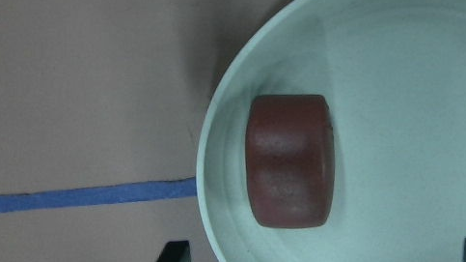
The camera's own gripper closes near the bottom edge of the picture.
Is the pale green plate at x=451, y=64 located at the right of the gripper, in this picture? (Y/N)
Answer:
Y
How far does the hand need to go straight ahead to be even with the pale green plate?
Answer:
5.0 centimeters
Teleop check: in the wrist view, should I jog up or down to line up with the pale green plate, and how far?
Answer:
up by 6.4 centimeters
